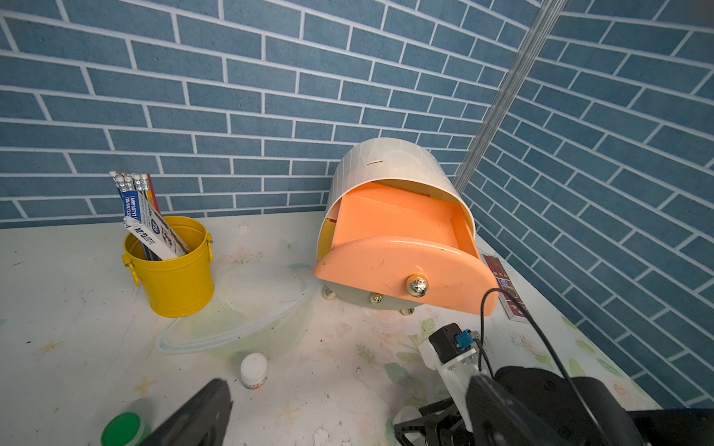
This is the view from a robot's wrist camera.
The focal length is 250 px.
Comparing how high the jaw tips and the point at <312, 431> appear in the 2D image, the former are higher.
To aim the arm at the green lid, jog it 0.230 m to the left and 0.192 m down.
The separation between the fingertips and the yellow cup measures 0.348 m.
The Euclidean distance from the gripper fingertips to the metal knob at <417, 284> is 0.180 m.
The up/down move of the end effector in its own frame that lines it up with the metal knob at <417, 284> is 0.069 m down.
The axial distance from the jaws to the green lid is 0.090 m.
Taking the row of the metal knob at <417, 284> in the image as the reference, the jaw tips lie below it.
